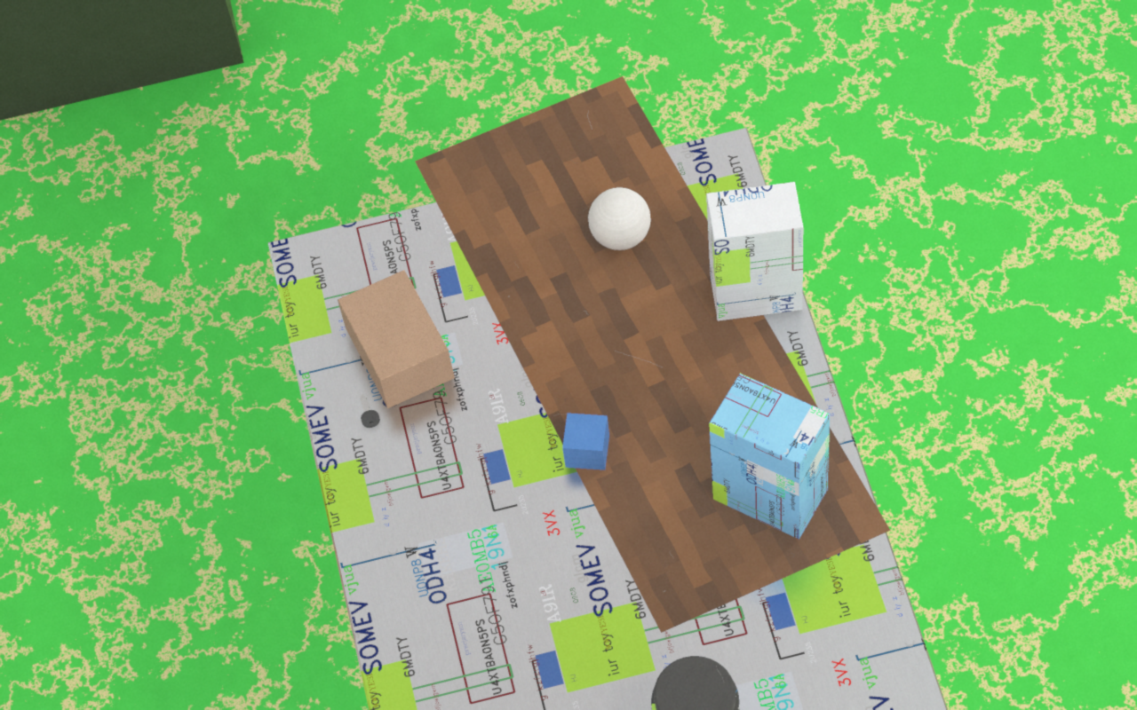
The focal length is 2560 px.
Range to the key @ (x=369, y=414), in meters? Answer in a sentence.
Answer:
The camera's distance to the key @ (x=369, y=414) comes out to 2.68 metres.
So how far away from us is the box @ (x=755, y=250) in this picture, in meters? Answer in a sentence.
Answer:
The camera's distance to the box @ (x=755, y=250) comes out to 2.60 metres.
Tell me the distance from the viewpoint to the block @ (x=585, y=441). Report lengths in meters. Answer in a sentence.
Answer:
The estimated depth of the block @ (x=585, y=441) from the camera is 2.60 metres.
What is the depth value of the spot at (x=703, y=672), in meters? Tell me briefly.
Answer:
The scene depth at the spot at (x=703, y=672) is 2.37 metres.
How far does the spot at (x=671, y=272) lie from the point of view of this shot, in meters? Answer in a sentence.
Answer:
The distance between the lens and the spot at (x=671, y=272) is 2.75 metres.
